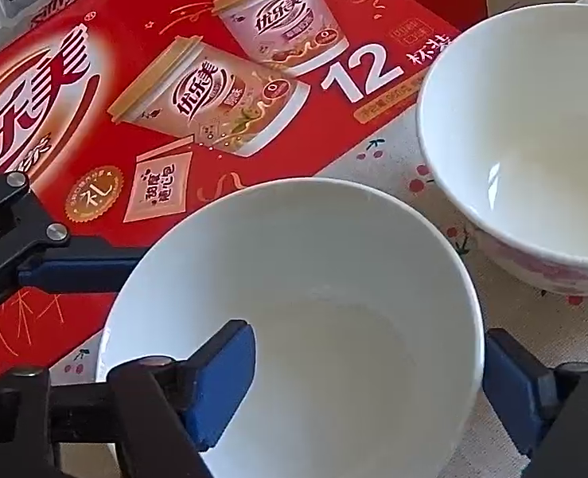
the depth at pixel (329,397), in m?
0.161 m
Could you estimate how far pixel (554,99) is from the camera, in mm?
204 mm
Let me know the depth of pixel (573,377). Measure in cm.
9.3 cm
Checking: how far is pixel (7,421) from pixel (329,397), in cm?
9.6 cm
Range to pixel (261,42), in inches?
14.2 in
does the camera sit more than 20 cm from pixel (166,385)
no
